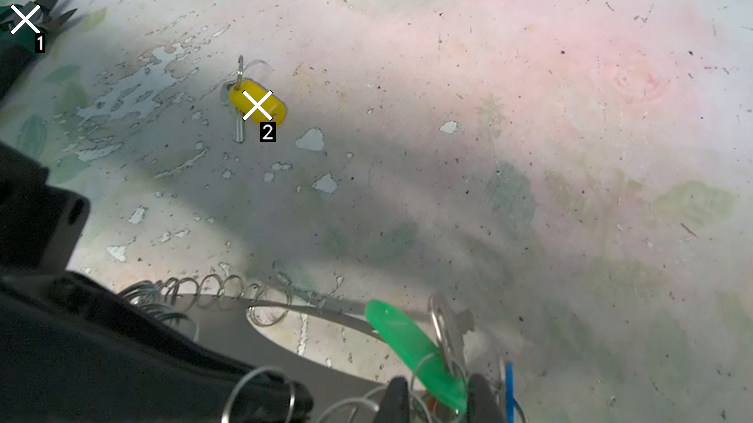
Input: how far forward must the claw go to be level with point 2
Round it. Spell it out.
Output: Twenty-one centimetres.
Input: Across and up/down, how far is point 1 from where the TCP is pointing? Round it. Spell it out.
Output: Left by thirty-three centimetres / up by six centimetres.
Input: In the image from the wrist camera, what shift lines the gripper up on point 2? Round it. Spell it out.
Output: Left by thirteen centimetres / up by one centimetre.
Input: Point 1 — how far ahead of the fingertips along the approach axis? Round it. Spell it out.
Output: Twenty-eight centimetres.
